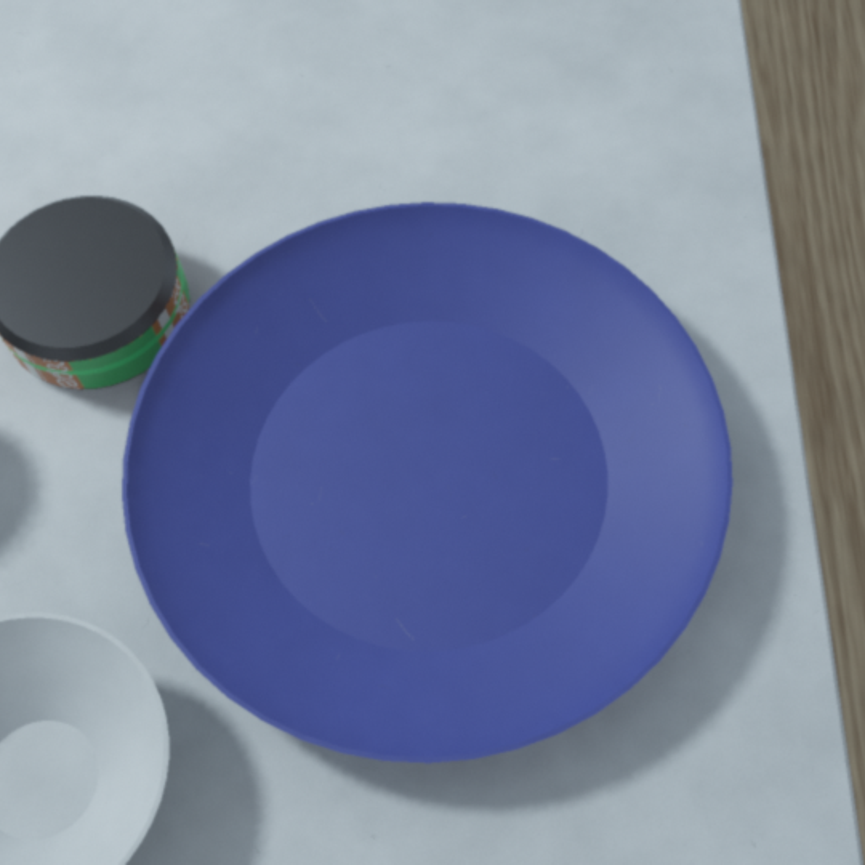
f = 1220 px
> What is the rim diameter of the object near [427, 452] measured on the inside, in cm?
roughly 25 cm
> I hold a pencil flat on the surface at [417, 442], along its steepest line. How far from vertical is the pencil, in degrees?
roughly 90°
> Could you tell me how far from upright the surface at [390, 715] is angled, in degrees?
roughly 63°
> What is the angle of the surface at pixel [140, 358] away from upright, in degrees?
roughly 0°
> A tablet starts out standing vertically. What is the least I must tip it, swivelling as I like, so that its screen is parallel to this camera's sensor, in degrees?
roughly 65°
